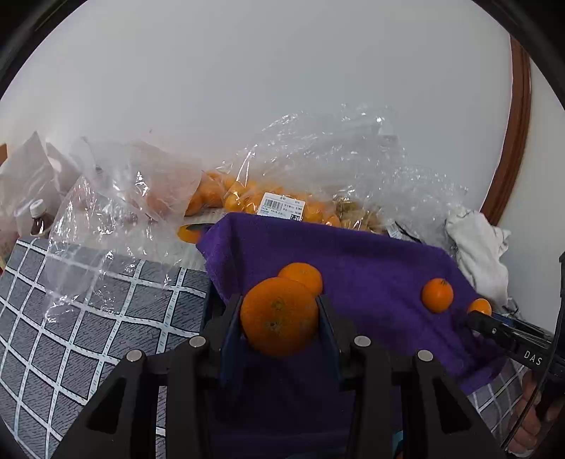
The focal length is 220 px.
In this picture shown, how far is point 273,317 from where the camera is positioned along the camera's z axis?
3.57 inches

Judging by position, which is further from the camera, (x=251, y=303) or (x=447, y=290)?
(x=447, y=290)

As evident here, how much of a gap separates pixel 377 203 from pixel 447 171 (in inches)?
10.60

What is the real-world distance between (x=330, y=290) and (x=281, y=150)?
21.2 cm

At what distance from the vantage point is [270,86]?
0.276 m

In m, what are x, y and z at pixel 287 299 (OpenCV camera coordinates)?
(0.004, 0.025, 0.095)

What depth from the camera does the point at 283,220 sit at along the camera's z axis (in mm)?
232

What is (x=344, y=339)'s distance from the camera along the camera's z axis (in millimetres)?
76

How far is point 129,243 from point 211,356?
0.169 m

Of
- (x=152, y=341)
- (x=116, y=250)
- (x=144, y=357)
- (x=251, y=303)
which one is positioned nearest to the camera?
(x=144, y=357)

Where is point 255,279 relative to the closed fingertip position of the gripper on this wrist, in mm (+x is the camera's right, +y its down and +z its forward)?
(-22, -3, 68)

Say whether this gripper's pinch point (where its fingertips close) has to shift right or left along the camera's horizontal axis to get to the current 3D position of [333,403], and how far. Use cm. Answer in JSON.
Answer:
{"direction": "right", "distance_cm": 3.8}

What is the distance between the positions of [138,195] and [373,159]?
0.353 m

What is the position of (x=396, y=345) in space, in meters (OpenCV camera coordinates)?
(0.109, 0.093, 0.164)

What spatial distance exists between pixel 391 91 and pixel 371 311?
1.230ft

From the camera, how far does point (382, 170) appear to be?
0.329 metres

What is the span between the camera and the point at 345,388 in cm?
6.2

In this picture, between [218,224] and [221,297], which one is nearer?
[221,297]

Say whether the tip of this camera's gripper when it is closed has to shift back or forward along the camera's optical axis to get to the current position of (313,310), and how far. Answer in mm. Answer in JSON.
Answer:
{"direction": "back", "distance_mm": 34}

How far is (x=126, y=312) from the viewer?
0.137 metres

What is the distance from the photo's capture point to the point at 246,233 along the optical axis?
219 mm

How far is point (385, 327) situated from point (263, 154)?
270 millimetres

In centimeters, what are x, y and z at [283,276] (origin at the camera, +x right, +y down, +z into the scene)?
(0.4, 2.6, 17.8)

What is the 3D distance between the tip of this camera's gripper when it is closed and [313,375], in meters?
0.064

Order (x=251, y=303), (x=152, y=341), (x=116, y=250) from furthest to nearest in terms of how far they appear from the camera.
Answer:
(x=116, y=250)
(x=152, y=341)
(x=251, y=303)

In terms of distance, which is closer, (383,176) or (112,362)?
(112,362)

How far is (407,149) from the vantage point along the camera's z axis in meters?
0.350
